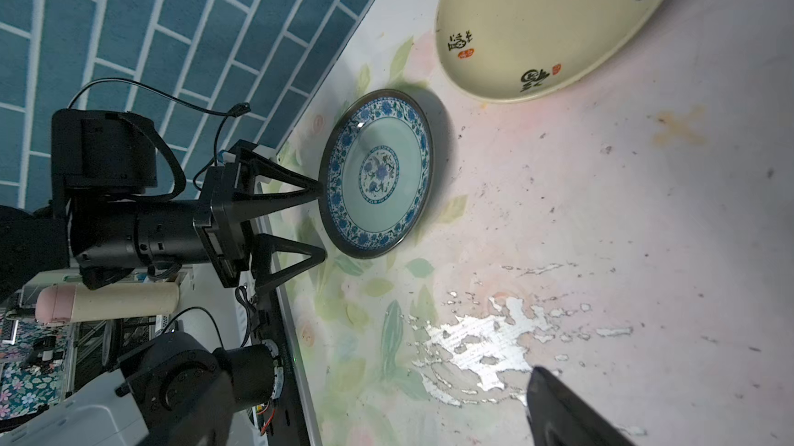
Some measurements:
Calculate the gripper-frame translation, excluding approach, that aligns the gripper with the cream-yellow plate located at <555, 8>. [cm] It needs 12cm to the right and 11cm up.
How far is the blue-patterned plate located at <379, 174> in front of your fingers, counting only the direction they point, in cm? 22cm in the pointing direction.
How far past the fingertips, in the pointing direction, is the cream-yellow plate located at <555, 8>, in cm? Estimated 18cm.
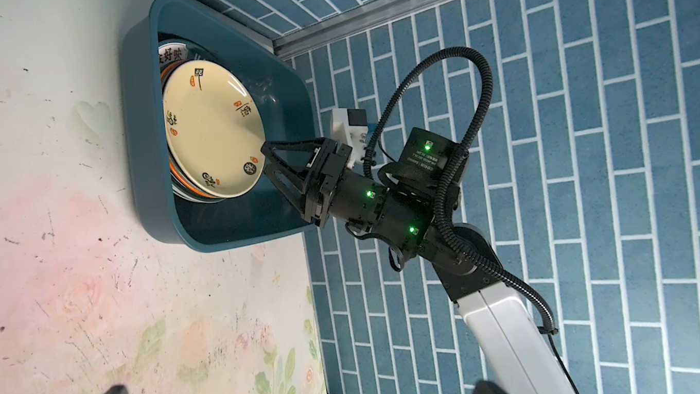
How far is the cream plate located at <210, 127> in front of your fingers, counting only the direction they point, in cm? 35cm in the pointing direction.
